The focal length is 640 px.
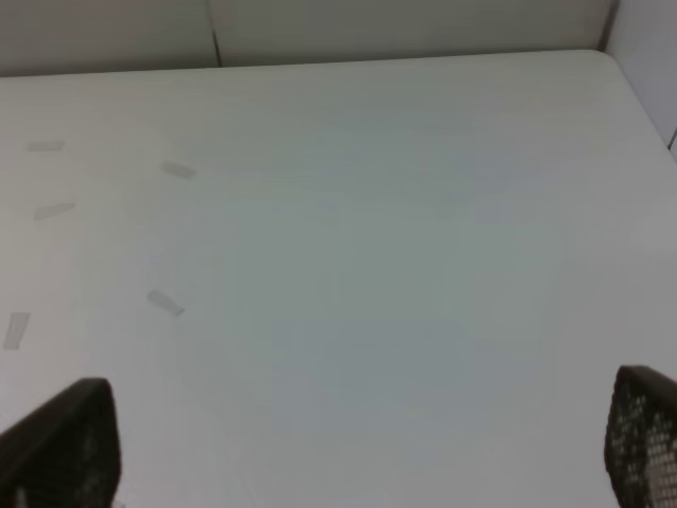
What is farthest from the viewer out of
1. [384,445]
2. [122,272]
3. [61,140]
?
[61,140]

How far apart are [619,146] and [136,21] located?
0.48 metres

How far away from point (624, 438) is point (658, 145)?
53.1 cm

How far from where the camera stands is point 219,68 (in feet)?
2.24

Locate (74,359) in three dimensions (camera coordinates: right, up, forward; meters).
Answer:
(-0.178, -0.069, 0.437)

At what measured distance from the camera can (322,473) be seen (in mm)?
376

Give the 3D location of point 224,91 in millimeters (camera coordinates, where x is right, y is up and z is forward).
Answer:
(-114, 170, 653)

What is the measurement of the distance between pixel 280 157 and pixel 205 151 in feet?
0.23

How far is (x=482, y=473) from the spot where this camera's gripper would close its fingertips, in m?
0.28

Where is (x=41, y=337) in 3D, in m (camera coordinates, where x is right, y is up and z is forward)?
(-0.206, -0.055, 0.451)

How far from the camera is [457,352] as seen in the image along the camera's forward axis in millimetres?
430

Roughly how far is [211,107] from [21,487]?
1.913 feet

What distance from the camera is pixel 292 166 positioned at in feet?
1.87

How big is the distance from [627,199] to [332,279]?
25.5 centimetres

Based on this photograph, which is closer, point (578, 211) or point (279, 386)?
point (279, 386)

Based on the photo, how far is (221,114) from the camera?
2.054 feet

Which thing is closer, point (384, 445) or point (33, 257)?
point (384, 445)

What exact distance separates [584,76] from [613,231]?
0.22 m

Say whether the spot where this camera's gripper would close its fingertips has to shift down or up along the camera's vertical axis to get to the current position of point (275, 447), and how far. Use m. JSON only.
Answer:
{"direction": "down", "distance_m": 0.084}

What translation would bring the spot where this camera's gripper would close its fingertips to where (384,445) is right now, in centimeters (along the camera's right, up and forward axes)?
(2.4, -8.3, 26.7)

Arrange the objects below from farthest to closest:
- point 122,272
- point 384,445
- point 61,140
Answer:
point 61,140 → point 122,272 → point 384,445

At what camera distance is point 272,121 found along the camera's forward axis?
24.28 inches

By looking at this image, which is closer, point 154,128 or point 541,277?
point 541,277

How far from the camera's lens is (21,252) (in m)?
0.51

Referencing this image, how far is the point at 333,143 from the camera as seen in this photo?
1.938ft

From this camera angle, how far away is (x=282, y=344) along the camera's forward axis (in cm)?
43.9

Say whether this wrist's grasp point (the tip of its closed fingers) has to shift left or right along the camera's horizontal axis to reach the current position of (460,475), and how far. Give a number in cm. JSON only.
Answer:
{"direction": "right", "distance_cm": 6.8}
